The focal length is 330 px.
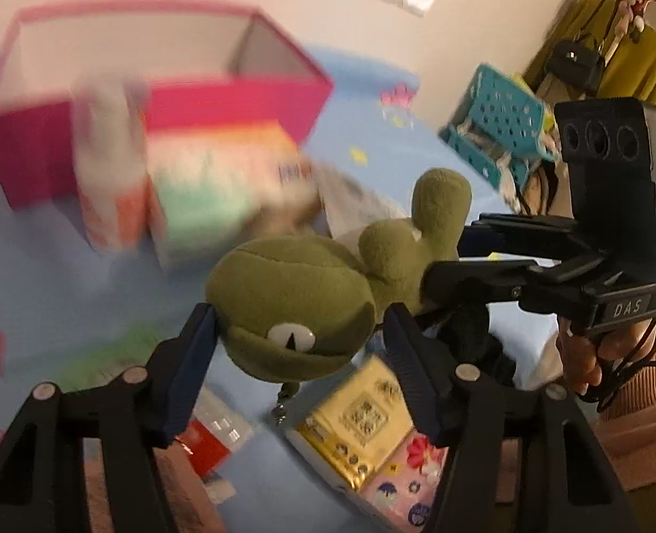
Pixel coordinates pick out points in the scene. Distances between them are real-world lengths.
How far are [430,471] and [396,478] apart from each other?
0.024 metres

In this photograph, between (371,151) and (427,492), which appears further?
(371,151)

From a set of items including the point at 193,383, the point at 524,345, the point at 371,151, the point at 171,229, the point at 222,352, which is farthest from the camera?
the point at 371,151

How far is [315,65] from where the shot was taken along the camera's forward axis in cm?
26.8

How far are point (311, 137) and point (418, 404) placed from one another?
339 mm

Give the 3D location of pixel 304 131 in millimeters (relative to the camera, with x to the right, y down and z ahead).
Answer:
(-21, -129, 296)

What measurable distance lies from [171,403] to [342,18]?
53.4 cm

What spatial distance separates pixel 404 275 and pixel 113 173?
148 mm

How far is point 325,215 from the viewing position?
0.237 metres

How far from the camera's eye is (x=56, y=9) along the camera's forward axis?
0.152 meters

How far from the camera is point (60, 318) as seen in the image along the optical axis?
0.147m

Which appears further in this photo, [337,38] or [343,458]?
[337,38]

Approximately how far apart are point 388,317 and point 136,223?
16.2 cm

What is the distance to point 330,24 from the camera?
40.2 cm

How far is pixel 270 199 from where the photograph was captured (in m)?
0.205

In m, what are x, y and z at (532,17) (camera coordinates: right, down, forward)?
(0.639, -0.697, 0.618)

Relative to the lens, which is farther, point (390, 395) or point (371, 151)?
point (371, 151)

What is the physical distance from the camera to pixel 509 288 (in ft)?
0.395

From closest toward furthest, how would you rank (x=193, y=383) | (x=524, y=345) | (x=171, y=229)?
1. (x=193, y=383)
2. (x=171, y=229)
3. (x=524, y=345)

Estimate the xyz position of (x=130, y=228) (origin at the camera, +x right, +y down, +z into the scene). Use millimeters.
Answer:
(-122, -21, 176)

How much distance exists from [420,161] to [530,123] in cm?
49.7

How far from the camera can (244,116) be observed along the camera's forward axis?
0.232m

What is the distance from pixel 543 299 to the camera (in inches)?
4.51
